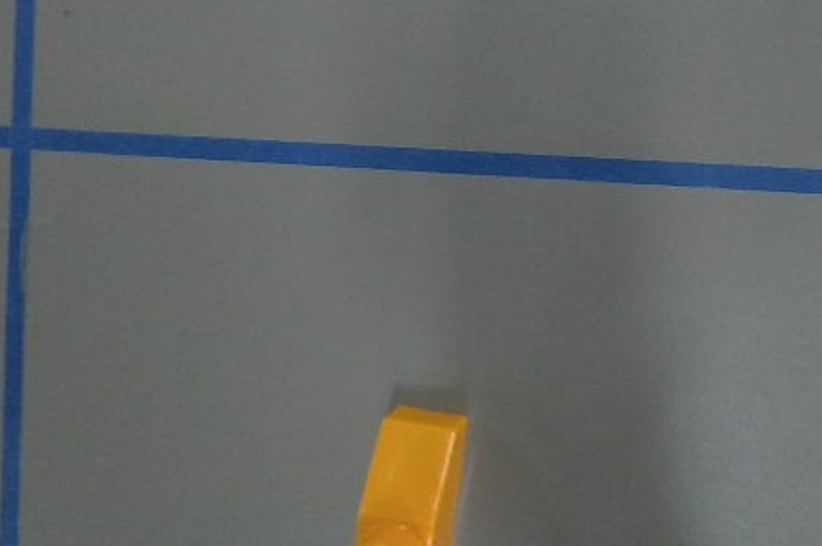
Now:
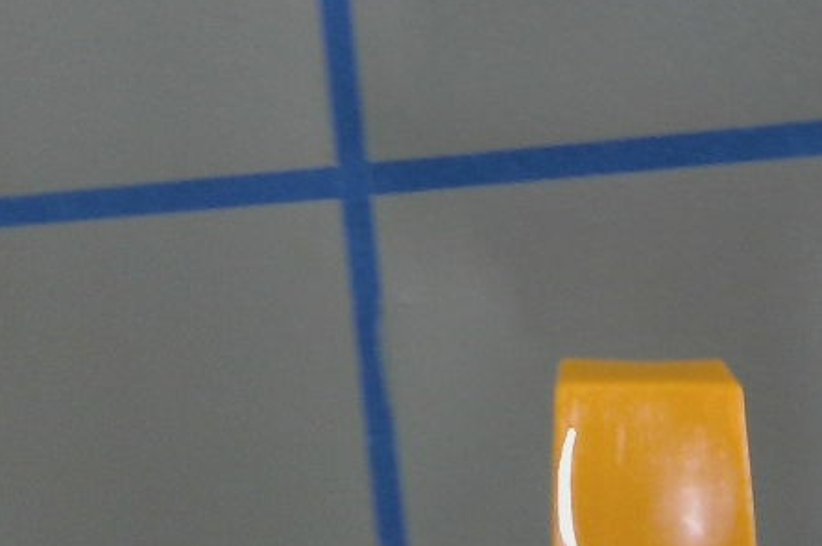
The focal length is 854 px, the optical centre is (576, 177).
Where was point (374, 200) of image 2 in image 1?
[33, 152]
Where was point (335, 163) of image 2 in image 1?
[10, 124]
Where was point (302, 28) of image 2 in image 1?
[0, 31]
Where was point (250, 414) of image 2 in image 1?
out of view
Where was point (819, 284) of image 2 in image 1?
[300, 249]
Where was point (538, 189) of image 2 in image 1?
[136, 161]
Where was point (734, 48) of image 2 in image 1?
[267, 88]
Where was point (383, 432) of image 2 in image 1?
[19, 309]
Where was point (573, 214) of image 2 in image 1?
[156, 182]
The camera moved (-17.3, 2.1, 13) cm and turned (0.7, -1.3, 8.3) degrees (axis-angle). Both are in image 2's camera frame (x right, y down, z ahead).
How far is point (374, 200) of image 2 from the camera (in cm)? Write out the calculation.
Match in image 1: (33, 152)
Lens distortion: small
Corrected for the turn = (33, 152) rotated by (-0.7, 1.3, -8.3) degrees = (62, 239)
Parallax in x = 62 - 374 = -312 px
Pixels from centre = 62 - 576 = -514 px
Depth = (focal length × move right - pixels from centre × move ahead) / parallax = (854 × (-17.3) - (-514) × 13) / (-312) = (-14774.2 - (-6682)) / (-312) = -8092.2 / (-312) = 25.9 cm
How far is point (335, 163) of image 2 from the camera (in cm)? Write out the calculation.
Match in image 1: (10, 124)
Lens distortion: small
Corrected for the turn = (10, 124) rotated by (-0.7, 1.3, -8.3) degrees = (37, 215)
Parallax in x = 37 - 335 = -298 px
Pixels from centre = 37 - 576 = -539 px
Depth = (focal length × move right - pixels from centre × move ahead) / parallax = (854 × (-17.3) - (-539) × 13) / (-298) = (-14774.2 - (-7007)) / (-298) = -7767.2 / (-298) = 26.1 cm
